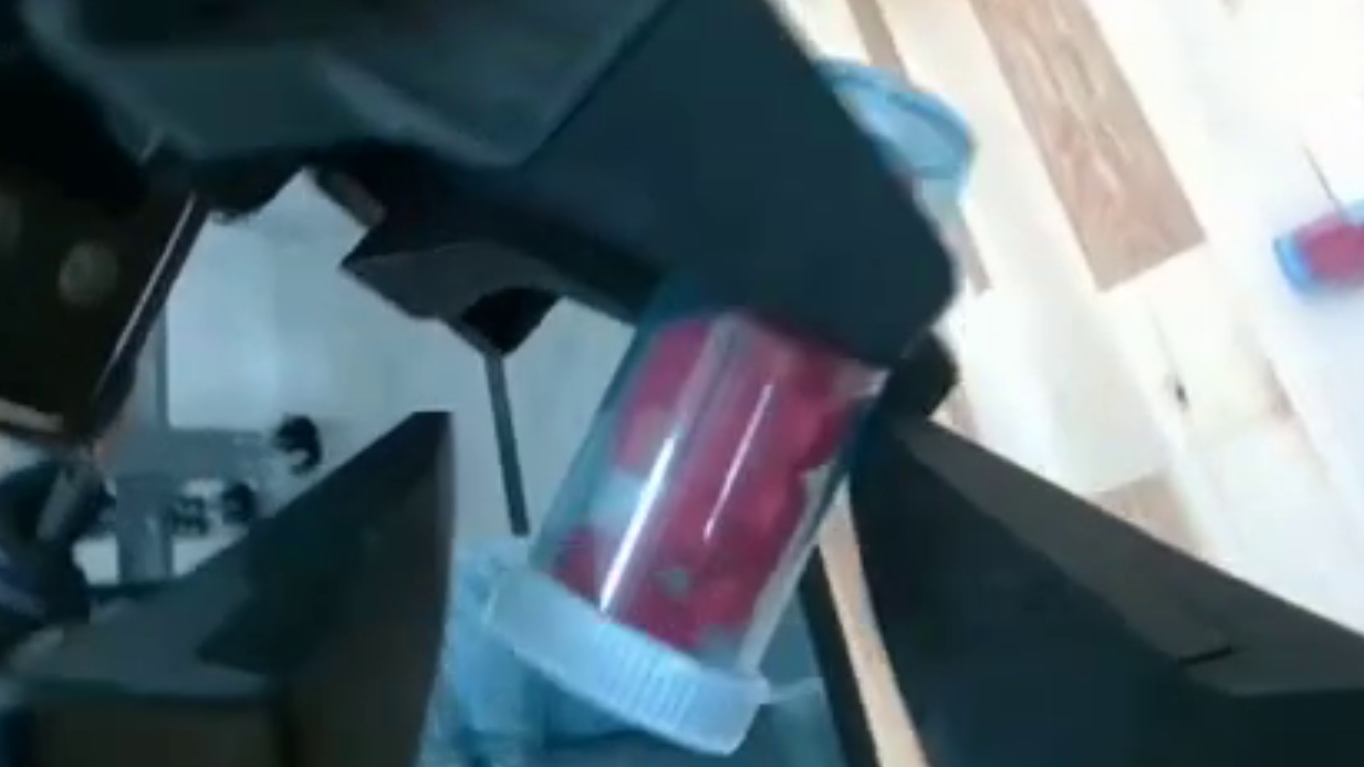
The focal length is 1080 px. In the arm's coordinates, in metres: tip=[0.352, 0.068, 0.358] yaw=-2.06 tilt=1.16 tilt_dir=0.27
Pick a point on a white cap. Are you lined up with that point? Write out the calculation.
White cap: pixel (612, 665)
Where the gripper would land if it went straight down: (657, 454)
Offset right in the image ≈ 0.007 m (measured in the arm's xy plane; from this camera angle, the point appears left of the landing spot)
Offset up in the image ≈ -0.020 m
Image right, in the arm's axes = (cos(yaw), sin(yaw)) = (cos(-2.06), sin(-2.06)) = (-0.470, -0.883)
Image up, in the arm's axes = (-sin(yaw), cos(yaw)) = (0.883, -0.470)
Move = offset right × image right + offset up × image up = 0.007 × (-0.470, -0.883) + (-0.020) × (0.883, -0.470) = (-0.021, 0.003) m
New position = tip + move = (0.352, 0.068) + (-0.021, 0.003) = (0.331, 0.071) m
Length of the move = √((-0.021)² + 0.003²) = 0.021 m
Lined up (within 0.02 m)? 0.021 ≥ 0.02, so no
